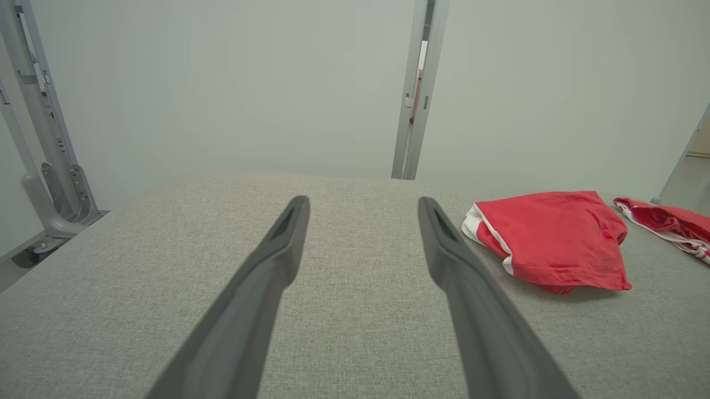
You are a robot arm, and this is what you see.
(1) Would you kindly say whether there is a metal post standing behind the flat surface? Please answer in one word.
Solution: Yes
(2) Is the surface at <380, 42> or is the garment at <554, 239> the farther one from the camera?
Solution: the surface at <380, 42>
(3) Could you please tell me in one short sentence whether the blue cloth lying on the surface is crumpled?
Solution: The crumpled cloth on the surface is red with white trim, not blue.
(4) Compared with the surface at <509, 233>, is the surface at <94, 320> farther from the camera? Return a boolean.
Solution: false
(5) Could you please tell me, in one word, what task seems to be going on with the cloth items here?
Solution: Folding
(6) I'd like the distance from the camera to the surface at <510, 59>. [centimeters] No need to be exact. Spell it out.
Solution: seventy-three centimetres
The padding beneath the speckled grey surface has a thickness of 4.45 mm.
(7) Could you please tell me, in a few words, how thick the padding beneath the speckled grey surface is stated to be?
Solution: 4.45 mm
